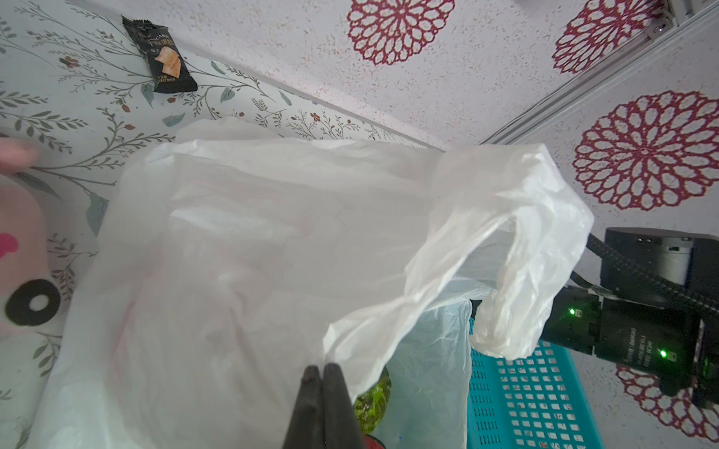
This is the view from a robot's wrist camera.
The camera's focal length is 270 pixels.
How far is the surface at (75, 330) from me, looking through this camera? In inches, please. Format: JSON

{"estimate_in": 6.9}

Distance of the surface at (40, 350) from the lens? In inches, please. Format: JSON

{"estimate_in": 6.6}

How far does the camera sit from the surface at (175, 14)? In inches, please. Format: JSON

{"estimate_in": 13.8}

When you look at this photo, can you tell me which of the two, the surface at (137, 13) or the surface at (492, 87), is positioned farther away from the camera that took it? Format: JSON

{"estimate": "surface at (492, 87)"}

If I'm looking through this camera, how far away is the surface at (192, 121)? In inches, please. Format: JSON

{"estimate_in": 12.3}

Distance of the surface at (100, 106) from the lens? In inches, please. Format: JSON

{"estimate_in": 10.2}

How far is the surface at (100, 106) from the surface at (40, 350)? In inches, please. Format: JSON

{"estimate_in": 8.9}

